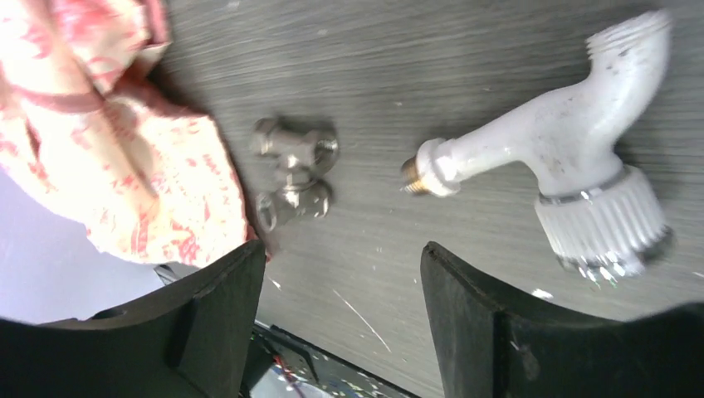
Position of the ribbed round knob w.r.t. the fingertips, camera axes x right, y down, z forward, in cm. (9.2, -0.8, -2.8)
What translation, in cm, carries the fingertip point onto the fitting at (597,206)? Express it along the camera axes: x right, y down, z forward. (8.9, -1.7, -2.7)
